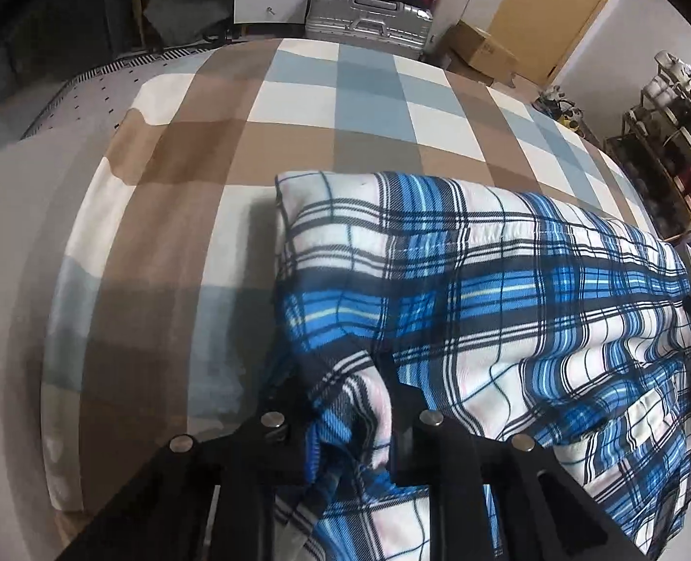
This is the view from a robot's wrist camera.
what is distance of the checked bedspread at (204, 161) to the camera
Measure in centimeters. Return JSON.
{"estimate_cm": 14.4}
what is distance of the point at (385, 300) to the camera
Measure in centimeters. Return JSON.
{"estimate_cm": 11.6}
what is distance of the blue plaid garment at (497, 287) to the camera
Measure in centimeters. Return JSON.
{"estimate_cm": 12.8}
what is distance of the cardboard box at (482, 48) to the camera
Measure in centimeters. Return JSON.
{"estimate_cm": 72.1}
what is distance of the point at (337, 379) to the camera
Measure in centimeters. Return JSON.
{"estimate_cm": 8.2}
what is distance of the point at (484, 57) to the camera
Measure in centimeters. Return JSON.
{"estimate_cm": 75.0}
